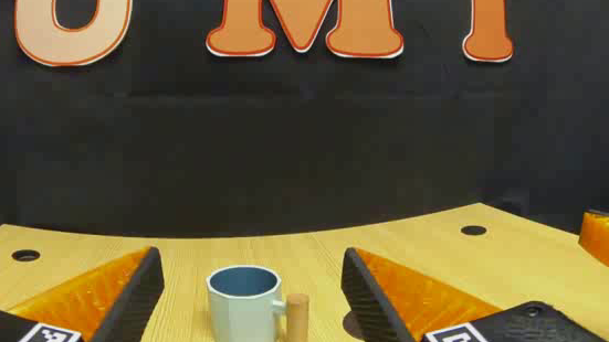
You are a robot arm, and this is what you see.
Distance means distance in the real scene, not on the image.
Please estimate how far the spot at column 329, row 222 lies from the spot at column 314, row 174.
Roughly 12.3 cm.
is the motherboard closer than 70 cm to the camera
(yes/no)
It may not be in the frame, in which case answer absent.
absent
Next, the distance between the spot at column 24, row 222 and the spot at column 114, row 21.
Roughly 53.9 cm.
